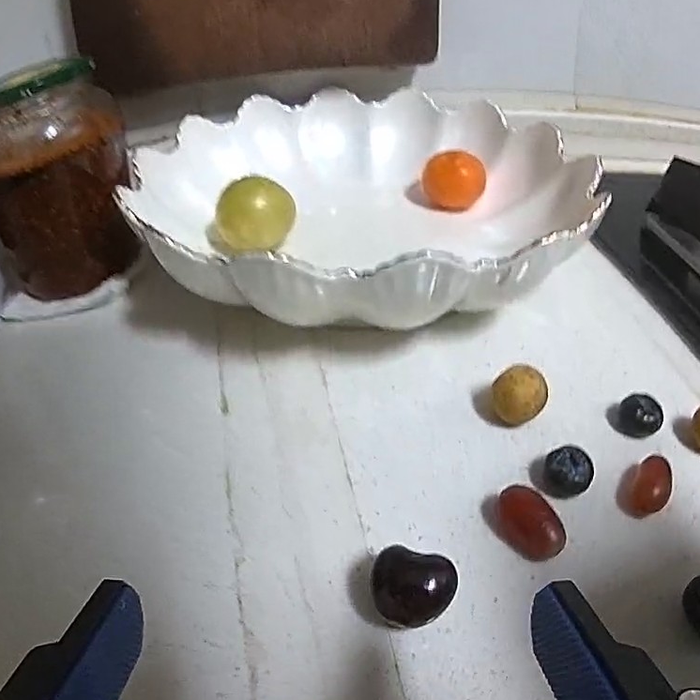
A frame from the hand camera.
Input: If a reach ended at the jar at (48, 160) instead of the dark cherry at (413, 588), which way must the arm go to fix it, right or left?
Output: right
Input: To turn away from the jar, should the wrist camera pan right or left?
Output: right
Input: If someone said the dark cherry at (413, 588) is nearer the camera than the jar, would they be right or wrong?
Output: right
Input: Would the jar take up more of the picture if it were relocated to the dark cherry at (413, 588)'s position?
Output: yes
